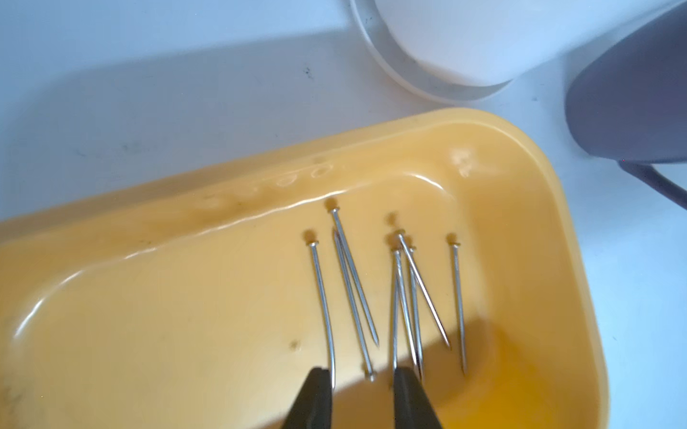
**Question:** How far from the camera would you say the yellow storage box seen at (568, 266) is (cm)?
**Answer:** 12.7

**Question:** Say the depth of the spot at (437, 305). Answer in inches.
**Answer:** 7.3

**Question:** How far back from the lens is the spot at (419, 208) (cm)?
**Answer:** 17.9

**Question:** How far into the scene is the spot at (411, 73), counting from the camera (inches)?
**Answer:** 6.9

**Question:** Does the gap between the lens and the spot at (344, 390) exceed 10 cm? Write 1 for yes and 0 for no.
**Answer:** 1

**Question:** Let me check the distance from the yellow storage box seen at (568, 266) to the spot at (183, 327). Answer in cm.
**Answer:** 17.1

